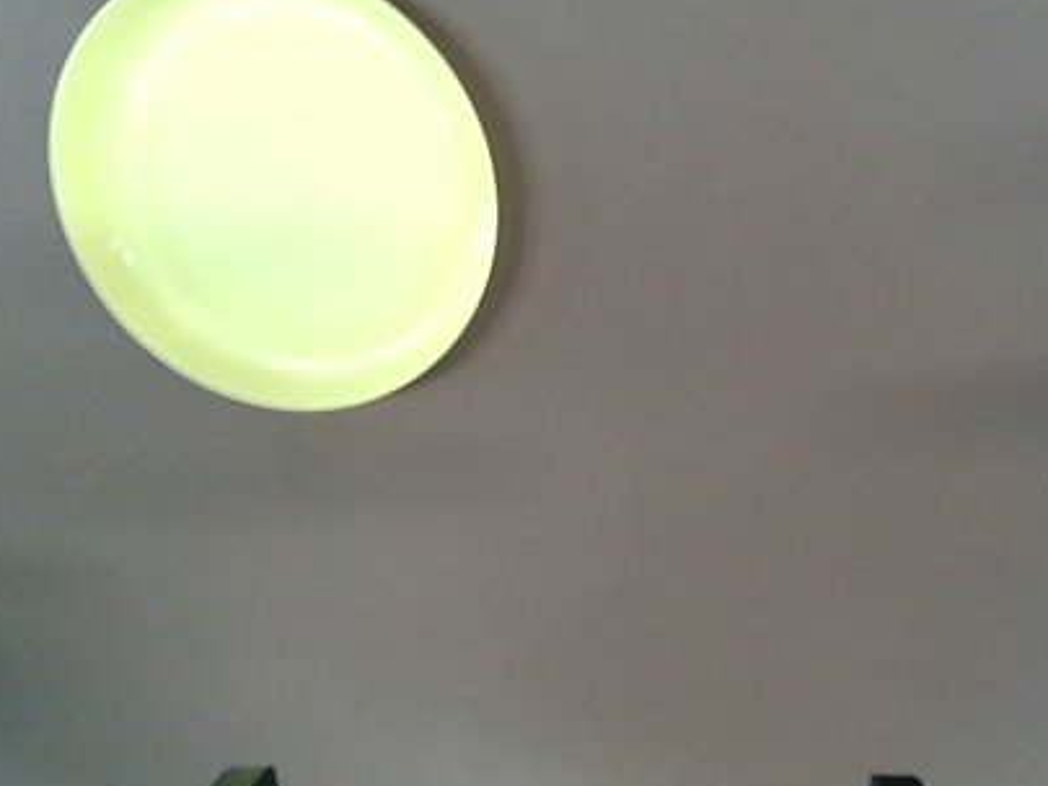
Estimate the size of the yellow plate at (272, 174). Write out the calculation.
True size ≈ 18.6 cm
Opposite edges: (102, 9), (444, 350)
Size in the image = √((444 − 102)² + (350 − 9)²) = 483 px
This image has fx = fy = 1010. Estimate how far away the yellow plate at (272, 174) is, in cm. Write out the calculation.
Distance = focal length × true size / size in the image = 1010 × 18.6 / 483 = 38.9 cm
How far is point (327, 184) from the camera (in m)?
0.42
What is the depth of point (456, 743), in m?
0.54
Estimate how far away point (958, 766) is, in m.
0.53
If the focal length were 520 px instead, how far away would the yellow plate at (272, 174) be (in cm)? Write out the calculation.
Distance = focal length × true size / size in the image = 520 × 18.6 / 483 = 20.0 cm
